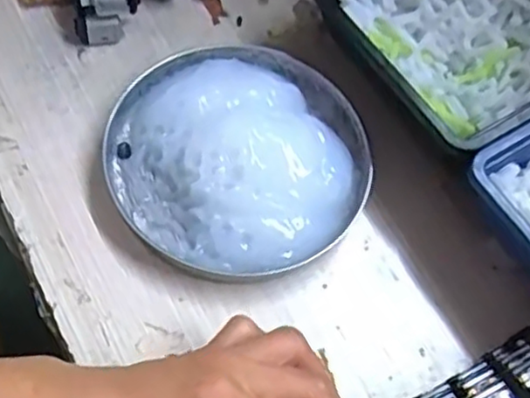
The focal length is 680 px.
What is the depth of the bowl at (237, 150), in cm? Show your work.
Edge pixels: (101, 163), (372, 163)
Physical size ≈ 15.1 cm
Size in the image = 372 − 101 = 271 px
Depth = focal length × physical size / size in the image = 680 × 15.1 / 271 = 37.9 cm
